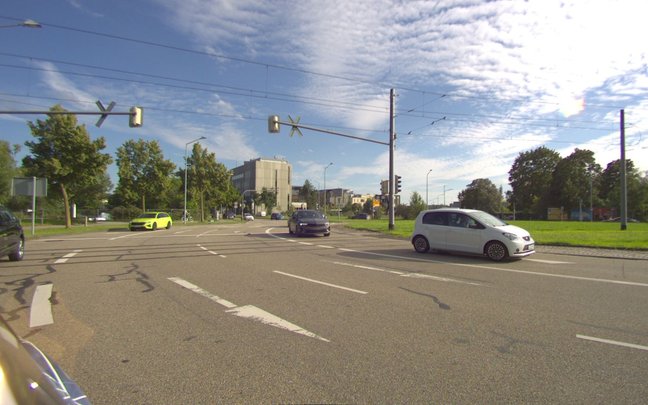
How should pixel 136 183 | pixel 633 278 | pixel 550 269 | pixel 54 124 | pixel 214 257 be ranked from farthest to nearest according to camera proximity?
pixel 136 183 → pixel 54 124 → pixel 214 257 → pixel 550 269 → pixel 633 278

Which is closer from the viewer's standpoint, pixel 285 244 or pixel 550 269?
pixel 550 269

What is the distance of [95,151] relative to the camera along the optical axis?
25306 millimetres

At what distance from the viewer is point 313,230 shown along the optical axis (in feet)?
59.3

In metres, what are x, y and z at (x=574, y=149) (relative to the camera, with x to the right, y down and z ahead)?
(55.04, -10.84, 72.37)

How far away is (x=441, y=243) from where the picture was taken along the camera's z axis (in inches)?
416

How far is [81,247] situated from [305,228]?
10.0m

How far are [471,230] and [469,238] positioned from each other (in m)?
0.24

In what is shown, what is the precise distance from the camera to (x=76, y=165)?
87.1 ft

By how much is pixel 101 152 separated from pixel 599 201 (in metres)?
88.4

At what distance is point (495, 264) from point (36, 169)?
1141 inches

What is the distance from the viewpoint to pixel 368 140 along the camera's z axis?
799 inches

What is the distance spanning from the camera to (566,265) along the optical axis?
347 inches

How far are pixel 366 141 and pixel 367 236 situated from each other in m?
5.61

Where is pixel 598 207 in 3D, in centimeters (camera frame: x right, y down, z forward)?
(6007, 116, 7223)

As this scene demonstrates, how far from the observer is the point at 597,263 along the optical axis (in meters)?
9.01

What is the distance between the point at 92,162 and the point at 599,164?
3640 inches

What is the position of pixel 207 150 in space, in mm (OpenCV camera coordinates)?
(-14968, -6632, 45014)

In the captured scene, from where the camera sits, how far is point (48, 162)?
2437 centimetres

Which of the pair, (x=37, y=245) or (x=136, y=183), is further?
(x=136, y=183)

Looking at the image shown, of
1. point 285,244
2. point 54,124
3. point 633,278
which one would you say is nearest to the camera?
point 633,278

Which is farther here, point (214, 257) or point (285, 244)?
point (285, 244)

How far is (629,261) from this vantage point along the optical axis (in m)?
9.39
